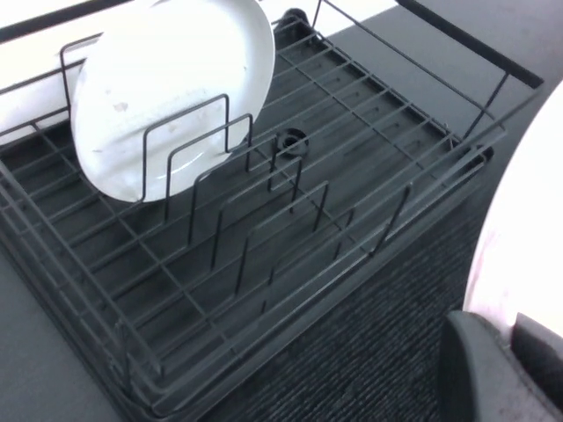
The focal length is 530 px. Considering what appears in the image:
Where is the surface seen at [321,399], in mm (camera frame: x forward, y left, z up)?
(414, -34, -141)

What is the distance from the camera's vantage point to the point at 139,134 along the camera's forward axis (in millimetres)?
444

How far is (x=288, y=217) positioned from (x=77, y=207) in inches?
7.63

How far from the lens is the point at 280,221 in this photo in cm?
50.8

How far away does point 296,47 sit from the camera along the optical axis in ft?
2.304

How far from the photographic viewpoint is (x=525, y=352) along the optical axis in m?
0.094

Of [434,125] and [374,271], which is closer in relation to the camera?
[374,271]

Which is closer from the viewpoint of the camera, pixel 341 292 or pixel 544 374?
pixel 544 374

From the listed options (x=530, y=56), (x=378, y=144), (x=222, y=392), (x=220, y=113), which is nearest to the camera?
(x=222, y=392)

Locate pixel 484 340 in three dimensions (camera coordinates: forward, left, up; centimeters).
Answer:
(9.6, -3.7, -2.2)

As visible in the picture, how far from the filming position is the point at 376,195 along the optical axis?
55.6cm

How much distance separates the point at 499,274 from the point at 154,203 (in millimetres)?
421

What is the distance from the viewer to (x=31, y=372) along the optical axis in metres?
0.402

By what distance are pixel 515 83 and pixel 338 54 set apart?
25.1cm

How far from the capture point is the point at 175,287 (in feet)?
1.484

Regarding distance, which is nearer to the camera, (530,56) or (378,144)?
(378,144)

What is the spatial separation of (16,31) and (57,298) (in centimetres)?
22.3

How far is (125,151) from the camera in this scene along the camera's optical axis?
44.2 centimetres

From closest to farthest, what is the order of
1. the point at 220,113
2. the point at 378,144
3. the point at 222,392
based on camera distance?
the point at 222,392, the point at 220,113, the point at 378,144

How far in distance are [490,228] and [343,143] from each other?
0.486m

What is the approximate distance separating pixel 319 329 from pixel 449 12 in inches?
23.93

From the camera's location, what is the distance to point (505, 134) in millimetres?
614

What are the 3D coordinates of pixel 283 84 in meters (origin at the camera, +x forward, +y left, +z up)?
(0.647, -0.007, 0.163)
